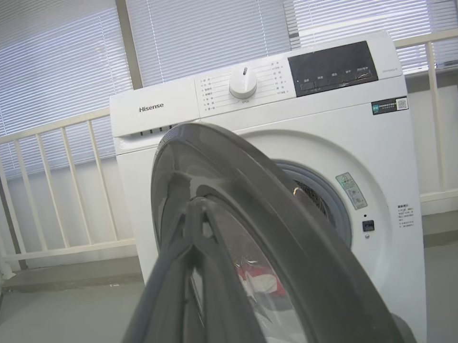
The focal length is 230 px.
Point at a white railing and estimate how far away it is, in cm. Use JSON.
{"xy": [34, 132], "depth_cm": 110.5}
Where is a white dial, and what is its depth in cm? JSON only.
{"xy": [242, 84], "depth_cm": 43.9}
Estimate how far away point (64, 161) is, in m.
1.176
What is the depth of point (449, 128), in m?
1.050
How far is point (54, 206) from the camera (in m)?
1.225
